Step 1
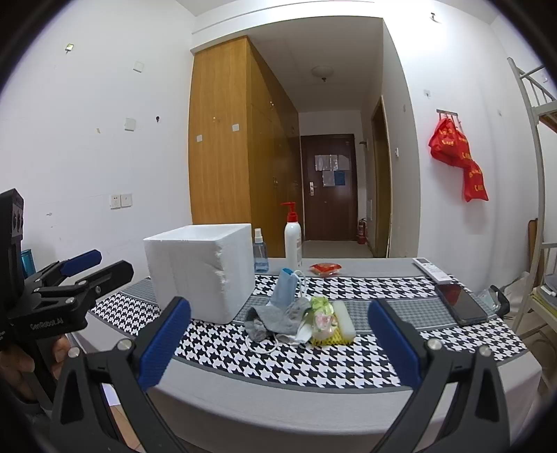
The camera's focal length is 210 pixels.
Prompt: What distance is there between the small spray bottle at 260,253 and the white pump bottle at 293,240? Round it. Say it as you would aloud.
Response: twelve centimetres

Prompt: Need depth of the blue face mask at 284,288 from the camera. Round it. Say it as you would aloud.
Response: thirty-nine centimetres

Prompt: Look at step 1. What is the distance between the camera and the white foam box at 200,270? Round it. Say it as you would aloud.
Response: thirty-four centimetres

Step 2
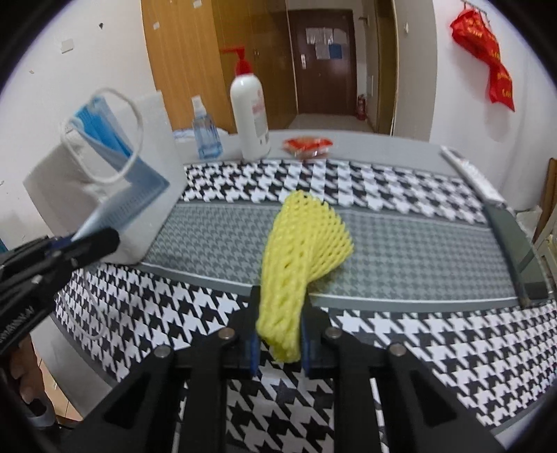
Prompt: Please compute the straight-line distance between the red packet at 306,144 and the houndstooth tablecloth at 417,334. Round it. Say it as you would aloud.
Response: thirty centimetres

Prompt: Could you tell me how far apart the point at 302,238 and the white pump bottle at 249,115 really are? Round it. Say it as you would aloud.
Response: twenty-six centimetres

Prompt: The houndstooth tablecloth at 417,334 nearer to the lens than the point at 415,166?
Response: yep

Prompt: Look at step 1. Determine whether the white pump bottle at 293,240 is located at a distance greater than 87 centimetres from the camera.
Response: nope

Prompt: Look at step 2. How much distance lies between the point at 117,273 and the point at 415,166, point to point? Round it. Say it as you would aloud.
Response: forty-seven centimetres

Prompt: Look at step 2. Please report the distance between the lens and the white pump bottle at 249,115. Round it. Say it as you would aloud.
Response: twenty-eight centimetres

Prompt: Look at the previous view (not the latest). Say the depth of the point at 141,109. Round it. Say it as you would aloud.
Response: one hundred ten centimetres

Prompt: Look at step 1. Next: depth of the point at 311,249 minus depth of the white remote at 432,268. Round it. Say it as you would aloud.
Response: three hundred ten centimetres

